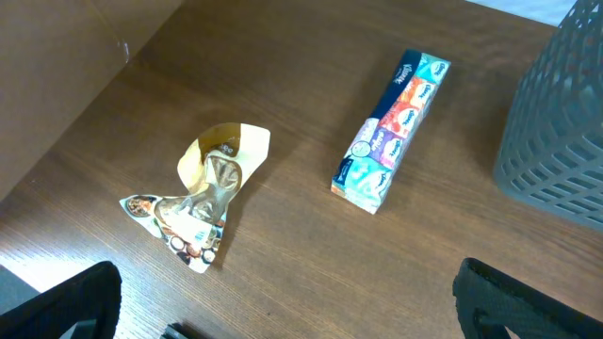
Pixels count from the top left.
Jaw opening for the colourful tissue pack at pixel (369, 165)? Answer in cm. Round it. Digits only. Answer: 6
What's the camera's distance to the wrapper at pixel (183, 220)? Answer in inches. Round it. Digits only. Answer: 16
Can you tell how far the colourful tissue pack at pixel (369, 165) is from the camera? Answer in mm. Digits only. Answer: 407
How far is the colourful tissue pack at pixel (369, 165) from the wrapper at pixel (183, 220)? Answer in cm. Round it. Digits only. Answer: 26
